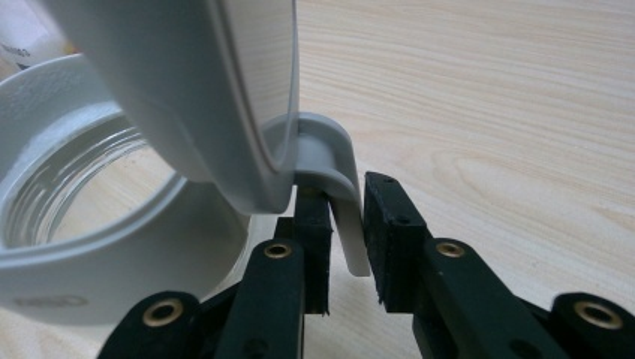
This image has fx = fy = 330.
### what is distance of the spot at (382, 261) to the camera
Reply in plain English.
The spot at (382, 261) is at a depth of 8.0cm.

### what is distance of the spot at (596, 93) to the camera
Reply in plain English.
The spot at (596, 93) is at a depth of 21.4cm.

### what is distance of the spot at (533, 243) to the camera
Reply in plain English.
The spot at (533, 243) is at a depth of 15.6cm.

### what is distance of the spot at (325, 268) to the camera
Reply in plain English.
The spot at (325, 268) is at a depth of 7.6cm.

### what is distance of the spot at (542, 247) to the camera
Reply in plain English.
The spot at (542, 247) is at a depth of 15.4cm.

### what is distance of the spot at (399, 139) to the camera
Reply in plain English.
The spot at (399, 139) is at a depth of 20.8cm.

